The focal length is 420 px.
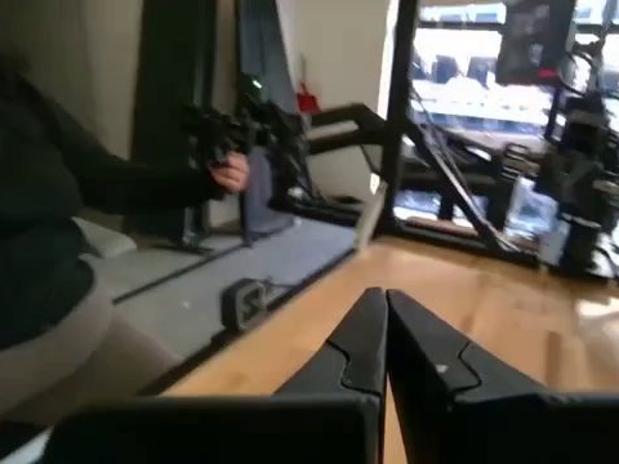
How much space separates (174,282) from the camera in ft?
8.320

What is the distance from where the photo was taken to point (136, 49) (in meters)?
2.688

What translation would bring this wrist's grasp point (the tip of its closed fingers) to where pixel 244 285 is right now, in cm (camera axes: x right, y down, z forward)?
(-9.3, 4.1, 37.0)

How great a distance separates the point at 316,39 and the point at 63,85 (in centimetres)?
194.2

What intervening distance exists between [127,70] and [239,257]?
1381 mm

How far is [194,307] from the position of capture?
2255mm

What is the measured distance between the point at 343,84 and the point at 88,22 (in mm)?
1901

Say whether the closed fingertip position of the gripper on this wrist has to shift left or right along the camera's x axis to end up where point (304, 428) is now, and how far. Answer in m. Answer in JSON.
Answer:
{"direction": "left", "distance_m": 0.022}

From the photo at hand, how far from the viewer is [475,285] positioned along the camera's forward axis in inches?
24.92

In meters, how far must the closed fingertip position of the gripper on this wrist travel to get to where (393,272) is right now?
0.576

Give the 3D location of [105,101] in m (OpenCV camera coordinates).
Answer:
(-1.330, -0.859, 2.874)

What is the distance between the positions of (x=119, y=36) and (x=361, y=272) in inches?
107.04

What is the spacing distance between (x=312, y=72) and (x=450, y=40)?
119.7cm

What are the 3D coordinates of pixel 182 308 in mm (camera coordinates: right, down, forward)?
(-650, 398, 2238)

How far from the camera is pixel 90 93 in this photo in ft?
9.494

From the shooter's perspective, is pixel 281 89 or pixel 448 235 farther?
pixel 281 89

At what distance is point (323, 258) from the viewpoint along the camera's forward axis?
715 millimetres

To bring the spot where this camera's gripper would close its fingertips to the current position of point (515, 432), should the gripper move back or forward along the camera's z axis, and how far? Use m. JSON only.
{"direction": "back", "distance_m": 0.069}

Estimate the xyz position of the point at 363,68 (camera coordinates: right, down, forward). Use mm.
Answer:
(466, -1399, 3554)

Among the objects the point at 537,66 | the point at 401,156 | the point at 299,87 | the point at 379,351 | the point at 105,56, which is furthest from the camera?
the point at 299,87

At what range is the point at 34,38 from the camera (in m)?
2.865

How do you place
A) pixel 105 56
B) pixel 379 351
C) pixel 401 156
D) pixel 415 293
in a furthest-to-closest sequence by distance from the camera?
pixel 105 56, pixel 401 156, pixel 415 293, pixel 379 351

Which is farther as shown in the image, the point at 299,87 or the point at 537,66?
the point at 299,87

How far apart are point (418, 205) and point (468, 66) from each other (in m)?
2.695

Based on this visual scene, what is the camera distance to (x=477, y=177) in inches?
46.87

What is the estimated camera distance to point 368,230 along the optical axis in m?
0.780

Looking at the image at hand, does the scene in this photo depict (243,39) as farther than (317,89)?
No
